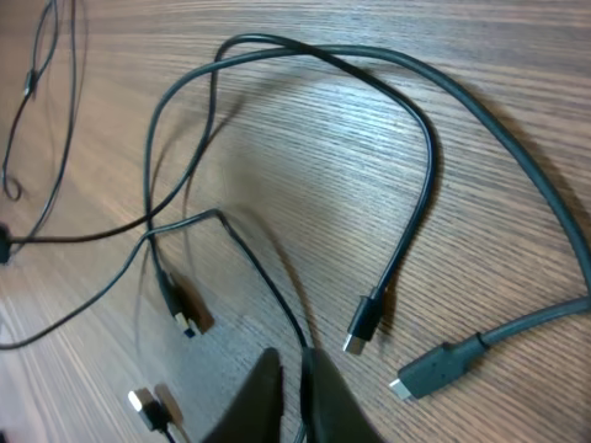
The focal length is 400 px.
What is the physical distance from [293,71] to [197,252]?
0.117 metres

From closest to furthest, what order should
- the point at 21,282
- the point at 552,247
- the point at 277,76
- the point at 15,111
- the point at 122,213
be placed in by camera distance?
the point at 552,247
the point at 277,76
the point at 122,213
the point at 21,282
the point at 15,111

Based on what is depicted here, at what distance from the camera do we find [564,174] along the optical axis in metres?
0.120

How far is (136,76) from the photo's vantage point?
293 mm

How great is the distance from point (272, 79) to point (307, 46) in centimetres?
2.6

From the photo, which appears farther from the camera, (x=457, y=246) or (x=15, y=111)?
(x=15, y=111)

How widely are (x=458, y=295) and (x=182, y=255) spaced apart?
0.167 metres

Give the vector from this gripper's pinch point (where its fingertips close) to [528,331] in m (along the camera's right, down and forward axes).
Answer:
(0.073, 0.000, 0.030)

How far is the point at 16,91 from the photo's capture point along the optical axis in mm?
489

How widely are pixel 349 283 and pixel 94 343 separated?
0.257 meters

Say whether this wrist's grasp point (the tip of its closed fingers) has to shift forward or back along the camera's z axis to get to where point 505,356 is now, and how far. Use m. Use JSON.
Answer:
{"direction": "forward", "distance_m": 0.034}

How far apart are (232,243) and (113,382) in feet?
0.572

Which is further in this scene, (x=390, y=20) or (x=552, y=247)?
(x=390, y=20)

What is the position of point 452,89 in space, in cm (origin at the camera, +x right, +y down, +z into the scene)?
(5.4, -4.6, 13.8)

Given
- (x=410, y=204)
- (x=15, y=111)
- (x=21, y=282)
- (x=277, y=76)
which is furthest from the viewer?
(x=15, y=111)

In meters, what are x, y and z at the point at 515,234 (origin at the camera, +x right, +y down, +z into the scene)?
(0.071, 0.004, 0.128)

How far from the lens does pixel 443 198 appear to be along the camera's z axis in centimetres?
14.3

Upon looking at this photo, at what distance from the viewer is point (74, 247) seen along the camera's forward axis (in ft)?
1.175

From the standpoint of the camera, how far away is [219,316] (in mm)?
223

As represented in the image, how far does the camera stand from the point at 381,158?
0.525 ft

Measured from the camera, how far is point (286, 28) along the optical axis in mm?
195

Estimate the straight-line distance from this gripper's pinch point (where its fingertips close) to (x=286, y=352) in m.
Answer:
0.100

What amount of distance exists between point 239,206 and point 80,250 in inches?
8.33

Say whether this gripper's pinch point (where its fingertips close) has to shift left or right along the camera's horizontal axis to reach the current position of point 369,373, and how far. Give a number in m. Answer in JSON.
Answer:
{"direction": "right", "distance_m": 0.030}

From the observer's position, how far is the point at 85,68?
0.351m

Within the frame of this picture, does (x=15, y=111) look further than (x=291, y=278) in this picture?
Yes

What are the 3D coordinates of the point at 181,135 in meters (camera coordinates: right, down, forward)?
(-0.072, -0.054, 0.251)
